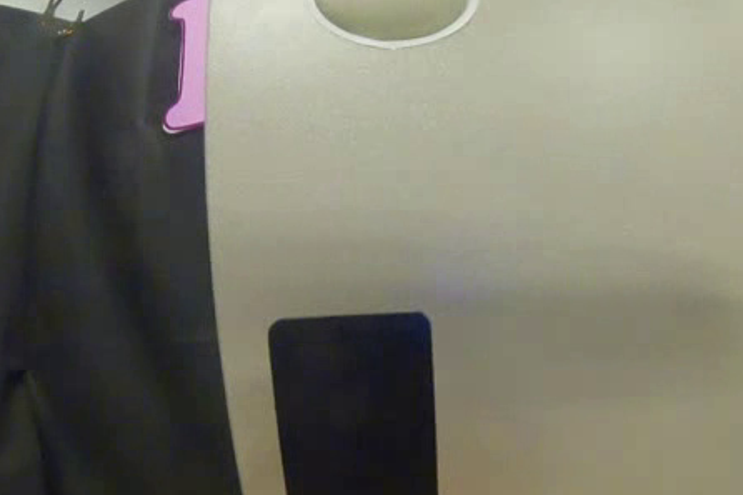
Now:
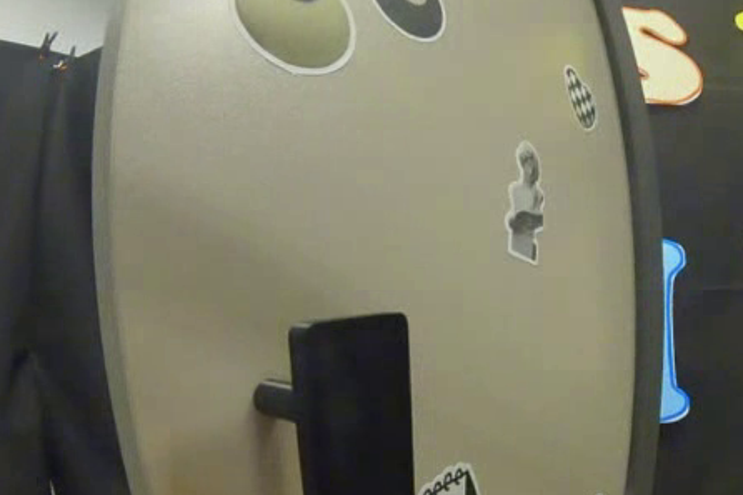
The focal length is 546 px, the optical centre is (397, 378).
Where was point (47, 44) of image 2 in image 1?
[51, 9]
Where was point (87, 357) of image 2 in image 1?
[101, 365]
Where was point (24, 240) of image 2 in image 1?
[29, 235]
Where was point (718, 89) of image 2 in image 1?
out of view
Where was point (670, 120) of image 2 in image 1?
out of view
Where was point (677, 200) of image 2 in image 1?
out of view
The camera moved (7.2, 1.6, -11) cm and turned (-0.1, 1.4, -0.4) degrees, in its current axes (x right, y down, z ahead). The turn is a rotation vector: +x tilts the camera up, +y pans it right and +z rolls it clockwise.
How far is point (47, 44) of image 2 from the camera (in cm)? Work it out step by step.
In image 1: (51, 9)
Lens distortion: too large to triangulate
Depth ≈ 83.8 cm
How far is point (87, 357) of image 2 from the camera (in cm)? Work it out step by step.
In image 1: (101, 365)
Lens distortion: too large to triangulate
Depth ≈ 90.4 cm
